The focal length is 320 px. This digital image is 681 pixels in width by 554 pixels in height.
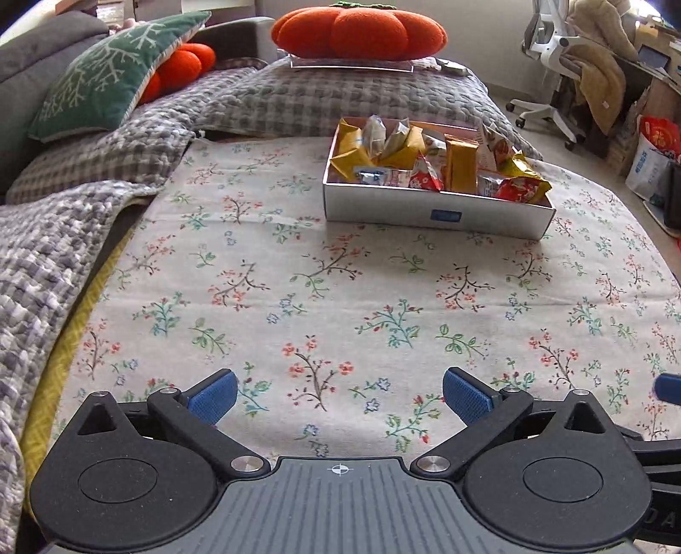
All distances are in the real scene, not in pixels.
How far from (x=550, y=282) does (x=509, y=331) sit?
9.3 cm

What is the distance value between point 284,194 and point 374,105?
23.2 cm

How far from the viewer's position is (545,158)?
122.5 centimetres

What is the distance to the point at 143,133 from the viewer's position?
37.3 centimetres

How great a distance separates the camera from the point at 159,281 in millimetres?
280

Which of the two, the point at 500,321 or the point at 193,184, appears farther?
the point at 193,184

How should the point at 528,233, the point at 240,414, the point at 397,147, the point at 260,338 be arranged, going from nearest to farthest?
the point at 240,414, the point at 260,338, the point at 528,233, the point at 397,147

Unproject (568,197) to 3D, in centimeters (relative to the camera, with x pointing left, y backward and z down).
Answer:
(-35.9, -39.2, -15.3)

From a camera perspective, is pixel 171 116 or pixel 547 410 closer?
pixel 547 410

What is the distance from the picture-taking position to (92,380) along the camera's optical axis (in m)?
0.208

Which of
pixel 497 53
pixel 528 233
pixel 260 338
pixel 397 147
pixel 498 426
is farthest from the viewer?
pixel 497 53

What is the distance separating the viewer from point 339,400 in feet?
0.706

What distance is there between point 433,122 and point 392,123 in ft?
0.250

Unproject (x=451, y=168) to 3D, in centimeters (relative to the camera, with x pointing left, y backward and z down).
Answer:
(-12.0, -31.2, -13.8)

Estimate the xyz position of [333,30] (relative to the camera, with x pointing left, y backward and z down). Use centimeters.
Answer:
(1.4, -43.0, -48.1)

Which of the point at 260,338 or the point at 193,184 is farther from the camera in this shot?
the point at 193,184

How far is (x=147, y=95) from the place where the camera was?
1.574 ft

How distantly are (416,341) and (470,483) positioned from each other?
199mm

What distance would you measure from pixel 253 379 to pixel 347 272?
12.8cm

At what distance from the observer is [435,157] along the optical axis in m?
0.339

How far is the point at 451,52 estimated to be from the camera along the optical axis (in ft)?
5.558

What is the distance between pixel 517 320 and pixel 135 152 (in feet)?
1.738

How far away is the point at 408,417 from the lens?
0.207 meters
